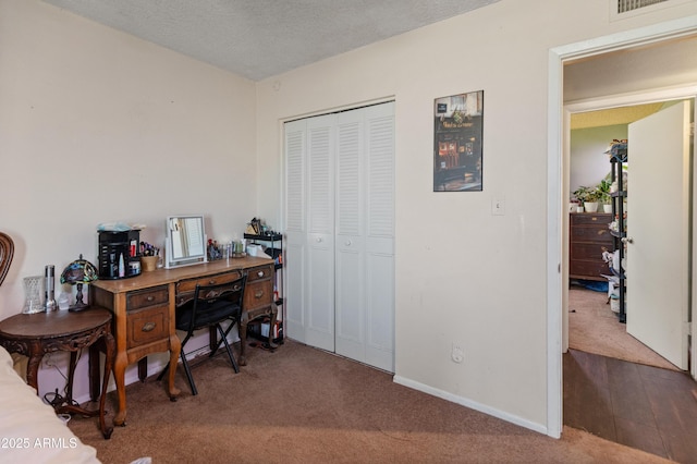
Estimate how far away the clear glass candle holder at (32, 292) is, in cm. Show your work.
Opposite edges: (32, 275), (32, 313)
Actual size ≈ 22.3 cm
Apparent size = 313 − 275 = 38 px
Focal length ≈ 350 px
Depth = focal length × actual size ÷ apparent size = 350 × 22.3 ÷ 38 = 205.4 cm
